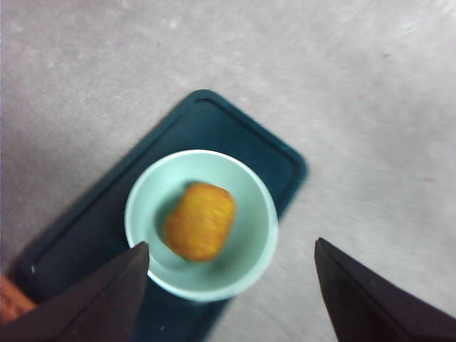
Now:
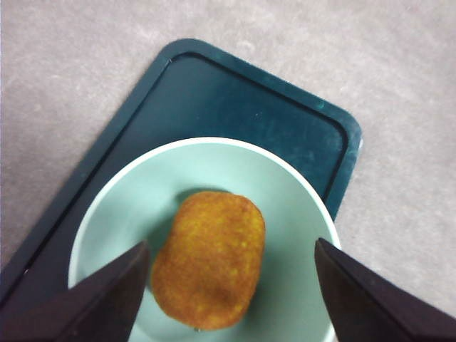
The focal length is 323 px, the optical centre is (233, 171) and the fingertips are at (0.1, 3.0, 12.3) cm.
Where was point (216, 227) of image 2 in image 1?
[207, 202]
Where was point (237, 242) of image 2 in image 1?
[218, 213]
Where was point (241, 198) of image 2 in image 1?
[223, 190]
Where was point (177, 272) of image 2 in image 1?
[181, 223]
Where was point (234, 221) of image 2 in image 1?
[218, 201]
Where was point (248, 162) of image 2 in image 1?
[232, 169]
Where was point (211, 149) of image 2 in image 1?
[212, 158]
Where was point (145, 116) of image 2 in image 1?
[172, 133]
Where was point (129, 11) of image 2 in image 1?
[172, 64]
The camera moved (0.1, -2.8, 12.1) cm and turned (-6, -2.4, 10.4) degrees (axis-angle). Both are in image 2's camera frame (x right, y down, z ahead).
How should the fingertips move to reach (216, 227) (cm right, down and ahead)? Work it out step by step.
Match in image 1: (207, 202)
Lens distortion: small
With the camera's turn undone = (207, 202) rotated by (6, 2.4, -10.4) degrees = (224, 171)
Disparity in y = 171 − 227 = -56 px
Pixels from centre = 171 − 171 = 0 px
Depth = (focal length × move down − pixels from centre × move ahead) / disparity = (323 × (-2.8) − 0 × 12.1) / (-56) = (-904.4 − 0) / (-56) = -904.4 / (-56) = 16.1 cm
Right of the camera = (x − centre x) × depth / focal length = (216 − 233) × 16.1 / 323 = -0.8 cm
Down from the camera = (y − centre y) × depth / focal length = (227 − 171) × 16.1 / 323 = 2.8 cm
Offset = (right, down, depth) − fingertips = (-0.8, 2.8, 16.1) − (0.1, 3.0, 12.3) = (-0.9, -0.2, 3.8) cm
Between the fingers? no
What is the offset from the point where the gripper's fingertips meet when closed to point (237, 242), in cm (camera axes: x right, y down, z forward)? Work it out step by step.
Match in image 1: (218, 213)
Lens distortion: small
With the camera's turn undone = (218, 213) rotated by (6, 2.4, -10.4) degrees = (236, 180)
Disparity in y = 180 − 242 = -62 px
Pixels from centre = 180 − 171 = 9 px
Depth = (focal length × move down − pixels from centre × move ahead) / disparity = (323 × (-2.8) − 9 × 12.1) / (-62) = (-904.4 − 108.9) / (-62) = -1013.3 / (-62) = 16.3 cm
Right of the camera = (x − centre x) × depth / focal length = (237 − 233) × 16.3 / 323 = 0.2 cm
Down from the camera = (y − centre y) × depth / focal length = (242 − 171) × 16.3 / 323 = 3.6 cm
Offset = (right, down, depth) − fingertips = (0.2, 3.6, 16.3) − (0.1, 3.0, 12.3) = (0.1, 0.6, 4.0) cm
Between the fingers? no
